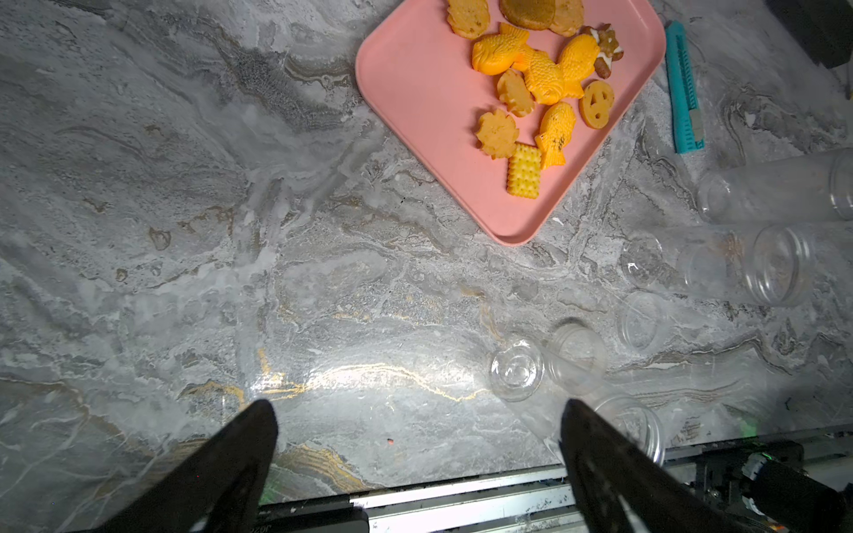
Operator: left/right distance from the fingertips to the cookies at (544,74)
I need it in meters. Round it.
Robot: 0.12 right
Operator: Determine the axial distance between the fingertips and the tray at (415,102). I need it in meters. Round it. Digits only.
Robot: 0.23
Operator: Vertically, in the gripper's view, how far is the tray at (415,102) from the jaws' center line? I need it in meters. Round it.
Robot: 0.08 up
Operator: Along the tool's pointing axis, how far past the tip is the cookies at (544,74)? I need it in meters. Round it. Digits only.
Robot: 0.26
